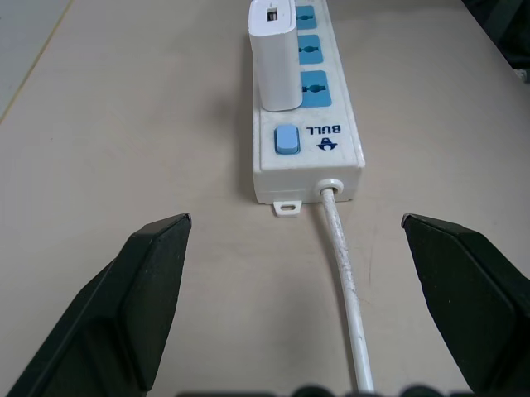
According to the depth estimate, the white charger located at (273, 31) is 15 centimetres from the camera.
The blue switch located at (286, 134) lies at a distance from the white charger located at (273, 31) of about 5 centimetres.
